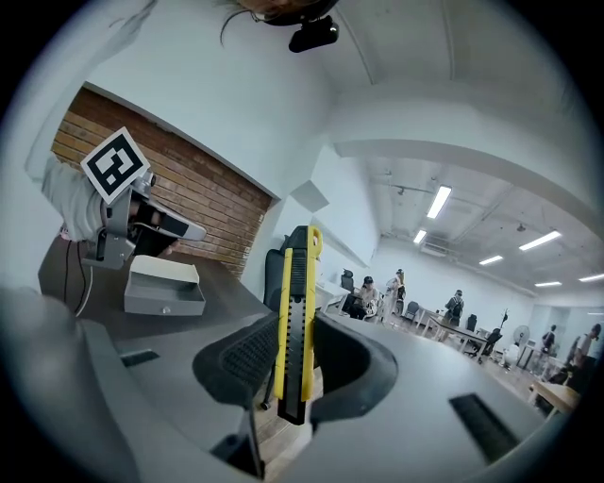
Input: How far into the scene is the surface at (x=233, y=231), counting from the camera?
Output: about 108.1 centimeters
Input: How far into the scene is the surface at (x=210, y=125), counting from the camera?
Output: about 60.5 centimeters
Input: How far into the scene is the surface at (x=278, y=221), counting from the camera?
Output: about 116.9 centimeters
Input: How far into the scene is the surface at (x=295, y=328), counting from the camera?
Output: about 10.0 centimeters
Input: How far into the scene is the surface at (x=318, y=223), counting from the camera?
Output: about 183.3 centimeters
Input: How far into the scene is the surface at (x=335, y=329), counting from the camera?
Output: about 8.0 centimeters
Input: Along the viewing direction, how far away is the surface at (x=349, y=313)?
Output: about 242.6 centimeters
